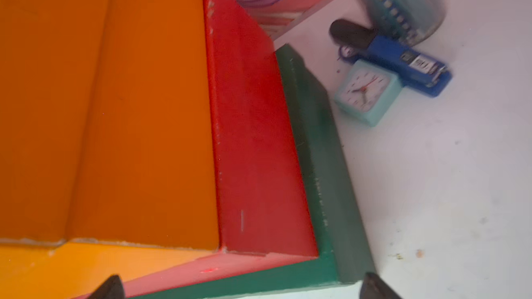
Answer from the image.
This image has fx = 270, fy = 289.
The small clock is roughly 6 centimeters across.
Measured from the camera, the small clock is 35 centimeters away.
